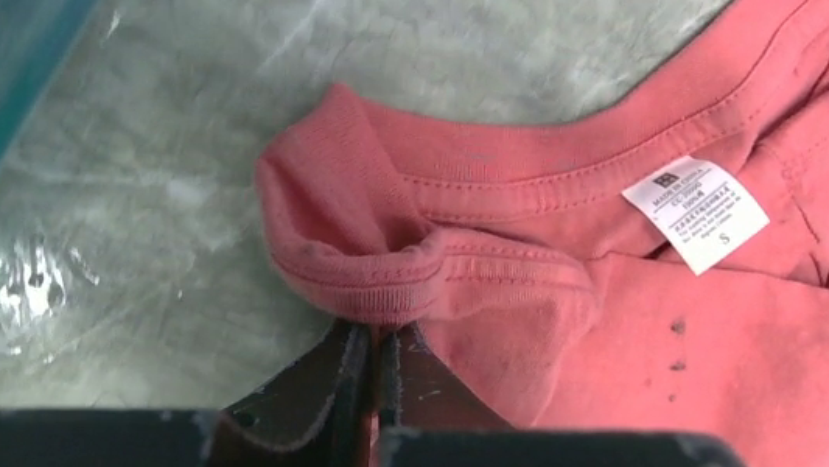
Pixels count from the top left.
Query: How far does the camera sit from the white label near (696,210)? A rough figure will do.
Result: 17 cm
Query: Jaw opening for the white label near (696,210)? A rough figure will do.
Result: 3 cm
